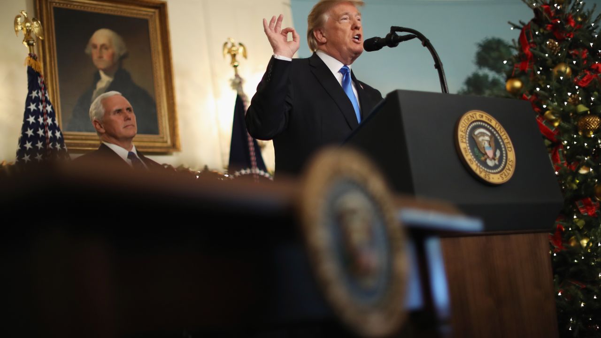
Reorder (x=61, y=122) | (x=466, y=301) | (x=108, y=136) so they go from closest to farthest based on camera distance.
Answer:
(x=466, y=301) → (x=108, y=136) → (x=61, y=122)

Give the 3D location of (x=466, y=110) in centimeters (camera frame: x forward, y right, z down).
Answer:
(158, 43, -15)

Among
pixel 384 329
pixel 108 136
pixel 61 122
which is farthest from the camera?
pixel 61 122

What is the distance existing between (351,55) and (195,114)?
3.11 m

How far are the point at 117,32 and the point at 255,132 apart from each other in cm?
362

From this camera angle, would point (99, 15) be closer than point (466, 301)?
No

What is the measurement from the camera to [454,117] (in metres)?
1.53

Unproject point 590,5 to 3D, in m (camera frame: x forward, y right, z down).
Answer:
(9.33, 4.40, -2.48)

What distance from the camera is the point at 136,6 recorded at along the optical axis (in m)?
5.19

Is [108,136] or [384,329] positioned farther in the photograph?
[108,136]

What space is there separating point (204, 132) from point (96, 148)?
972 mm

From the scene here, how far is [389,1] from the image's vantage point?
8500mm

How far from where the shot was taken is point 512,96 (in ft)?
14.9

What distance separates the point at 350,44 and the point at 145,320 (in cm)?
182

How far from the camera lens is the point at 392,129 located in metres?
1.45

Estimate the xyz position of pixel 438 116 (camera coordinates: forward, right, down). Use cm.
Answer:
(150, 34, -13)

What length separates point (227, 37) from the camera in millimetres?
5562

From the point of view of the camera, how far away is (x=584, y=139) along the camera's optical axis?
13.7 feet

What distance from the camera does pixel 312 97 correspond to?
207cm

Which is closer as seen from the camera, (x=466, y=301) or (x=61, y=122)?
(x=466, y=301)

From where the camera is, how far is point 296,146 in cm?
202

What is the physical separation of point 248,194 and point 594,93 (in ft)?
13.6

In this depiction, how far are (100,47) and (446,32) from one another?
553 centimetres
